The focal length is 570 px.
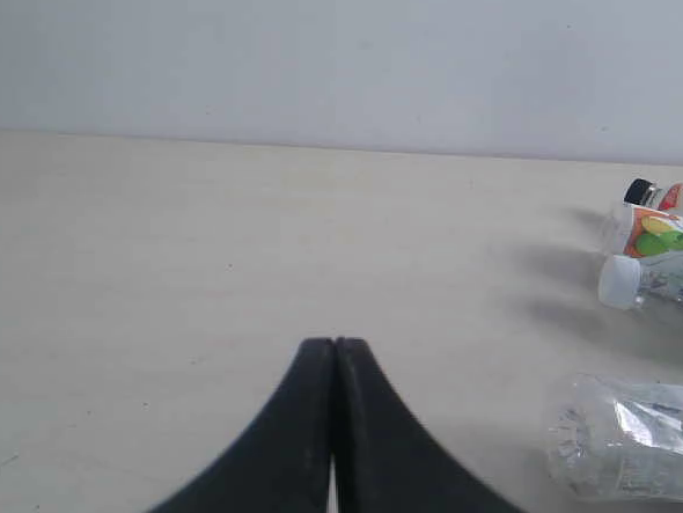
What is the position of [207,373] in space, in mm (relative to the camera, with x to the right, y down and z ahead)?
(-85, 74, 365)

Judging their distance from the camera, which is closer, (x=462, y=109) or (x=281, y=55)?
(x=281, y=55)

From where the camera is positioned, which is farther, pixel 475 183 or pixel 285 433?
pixel 475 183

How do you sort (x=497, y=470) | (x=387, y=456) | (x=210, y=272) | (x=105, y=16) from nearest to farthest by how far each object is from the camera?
1. (x=387, y=456)
2. (x=497, y=470)
3. (x=210, y=272)
4. (x=105, y=16)

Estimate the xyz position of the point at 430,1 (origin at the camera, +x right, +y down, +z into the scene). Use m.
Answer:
(0.092, -0.264, 0.583)

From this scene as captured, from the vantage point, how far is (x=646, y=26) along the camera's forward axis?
2.080 ft

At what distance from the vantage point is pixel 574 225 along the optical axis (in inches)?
23.38

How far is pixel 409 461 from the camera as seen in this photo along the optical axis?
7.5 centimetres

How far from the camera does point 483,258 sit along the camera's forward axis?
51.9 cm

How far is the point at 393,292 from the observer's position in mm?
459

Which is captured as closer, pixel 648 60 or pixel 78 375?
pixel 78 375

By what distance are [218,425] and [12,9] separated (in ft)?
1.51

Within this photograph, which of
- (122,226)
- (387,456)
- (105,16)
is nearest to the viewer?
(387,456)

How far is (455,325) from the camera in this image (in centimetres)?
43.5

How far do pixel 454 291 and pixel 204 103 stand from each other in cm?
34.7

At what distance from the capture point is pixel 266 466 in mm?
73

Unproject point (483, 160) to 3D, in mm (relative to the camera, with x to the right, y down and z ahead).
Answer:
(177, -120, 711)

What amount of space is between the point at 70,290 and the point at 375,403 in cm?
38.1

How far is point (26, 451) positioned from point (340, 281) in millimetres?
242

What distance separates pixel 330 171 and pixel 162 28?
0.23m

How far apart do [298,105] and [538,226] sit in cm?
29.1

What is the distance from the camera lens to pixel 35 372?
1.147 feet

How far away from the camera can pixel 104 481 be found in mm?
298
